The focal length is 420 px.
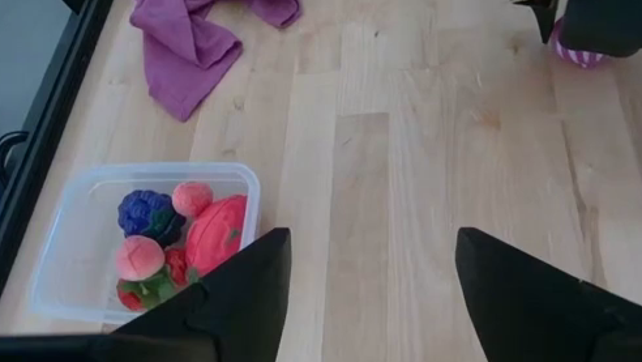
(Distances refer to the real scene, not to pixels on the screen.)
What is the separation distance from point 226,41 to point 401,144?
22.2 centimetres

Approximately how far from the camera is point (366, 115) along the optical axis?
0.380m

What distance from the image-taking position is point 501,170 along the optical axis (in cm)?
32.9

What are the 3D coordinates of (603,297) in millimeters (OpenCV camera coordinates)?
(46, 19, 67)

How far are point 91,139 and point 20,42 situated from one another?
2.047 meters

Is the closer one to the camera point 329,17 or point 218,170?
point 218,170

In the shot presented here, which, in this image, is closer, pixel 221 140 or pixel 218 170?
pixel 218 170

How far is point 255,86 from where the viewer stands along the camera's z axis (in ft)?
1.393

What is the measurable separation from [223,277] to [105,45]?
519 millimetres

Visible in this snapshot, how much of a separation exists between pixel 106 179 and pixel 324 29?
0.252 m

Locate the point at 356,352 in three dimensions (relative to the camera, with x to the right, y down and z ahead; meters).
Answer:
(0.026, 0.122, 0.300)

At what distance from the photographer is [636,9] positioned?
0.224m

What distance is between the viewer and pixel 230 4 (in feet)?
1.580

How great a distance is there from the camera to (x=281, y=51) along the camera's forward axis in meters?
0.436

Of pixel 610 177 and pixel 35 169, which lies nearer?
pixel 610 177

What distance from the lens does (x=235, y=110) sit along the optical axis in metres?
0.418

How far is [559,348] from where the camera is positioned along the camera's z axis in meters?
0.065

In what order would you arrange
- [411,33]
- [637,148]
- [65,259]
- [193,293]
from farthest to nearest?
[411,33] > [65,259] > [637,148] > [193,293]

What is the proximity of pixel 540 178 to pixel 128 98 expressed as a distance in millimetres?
410

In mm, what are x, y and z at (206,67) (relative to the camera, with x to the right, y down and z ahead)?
(-118, -118, 443)

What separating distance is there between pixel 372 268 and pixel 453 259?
0.199 feet

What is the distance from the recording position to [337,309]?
0.316 m

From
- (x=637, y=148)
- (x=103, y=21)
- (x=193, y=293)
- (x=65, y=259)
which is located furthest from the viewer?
(x=103, y=21)
